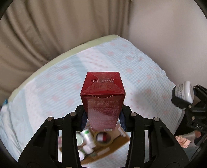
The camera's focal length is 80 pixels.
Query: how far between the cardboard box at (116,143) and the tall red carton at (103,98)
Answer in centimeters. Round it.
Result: 36 cm
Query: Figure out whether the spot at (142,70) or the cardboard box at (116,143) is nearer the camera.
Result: the cardboard box at (116,143)
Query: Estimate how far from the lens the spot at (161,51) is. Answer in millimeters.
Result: 554 mm
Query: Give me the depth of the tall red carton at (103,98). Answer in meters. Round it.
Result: 0.07 m
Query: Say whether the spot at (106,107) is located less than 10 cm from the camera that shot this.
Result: yes
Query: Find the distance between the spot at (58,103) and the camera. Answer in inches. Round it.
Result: 15 in
